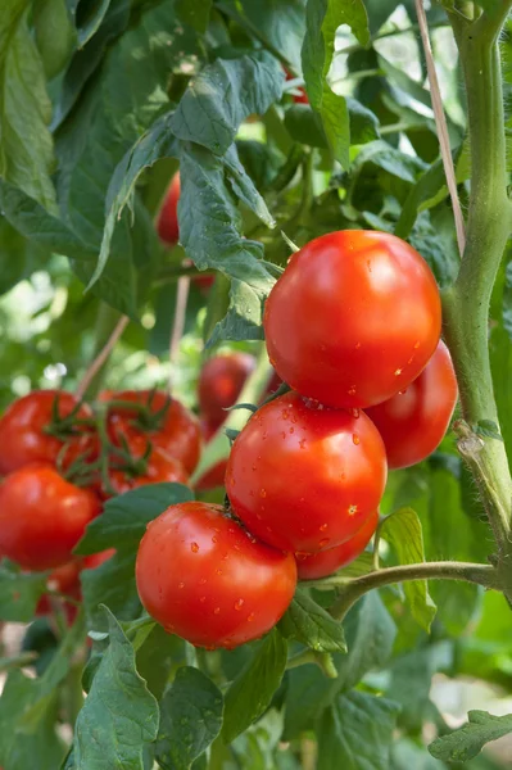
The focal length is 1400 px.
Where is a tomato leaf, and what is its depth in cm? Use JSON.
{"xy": [116, 710], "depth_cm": 56.4}
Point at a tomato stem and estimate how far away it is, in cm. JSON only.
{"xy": [406, 574], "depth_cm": 61.5}
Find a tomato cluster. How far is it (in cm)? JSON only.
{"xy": [307, 439], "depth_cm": 56.0}
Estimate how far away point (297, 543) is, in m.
0.57
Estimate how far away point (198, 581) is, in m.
0.57
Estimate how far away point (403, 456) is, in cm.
61.6
